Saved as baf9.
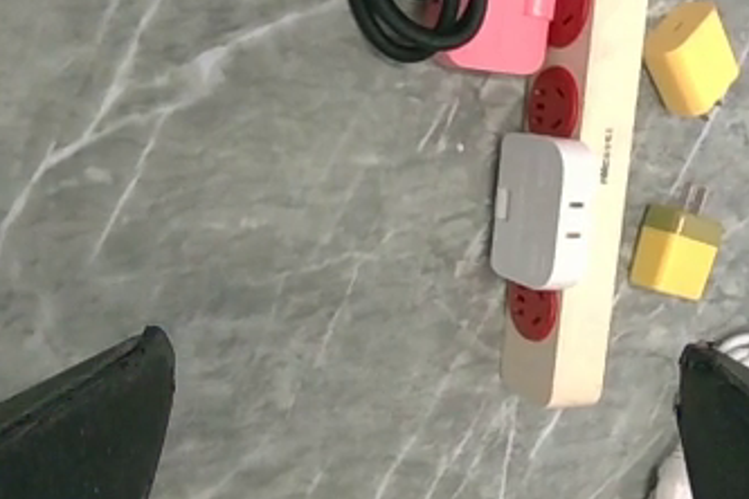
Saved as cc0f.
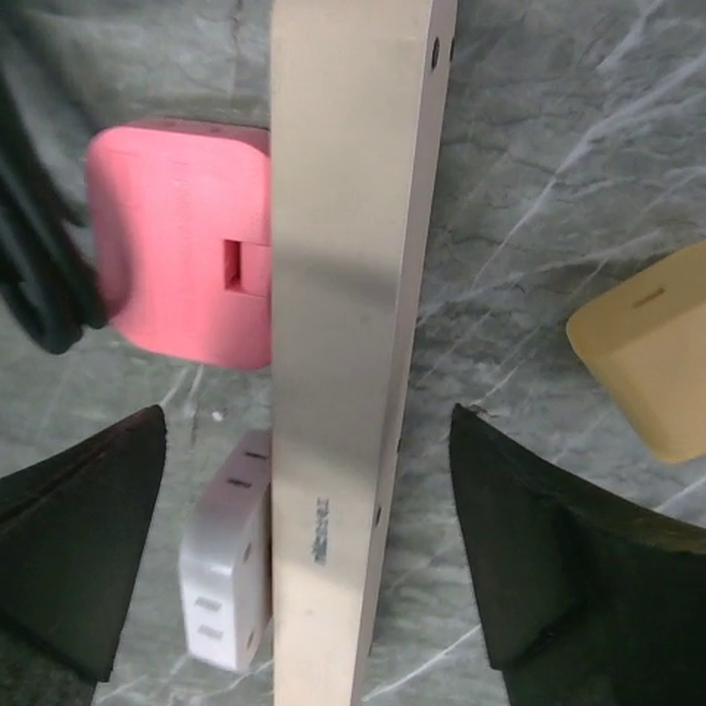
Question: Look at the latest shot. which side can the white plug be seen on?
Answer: left

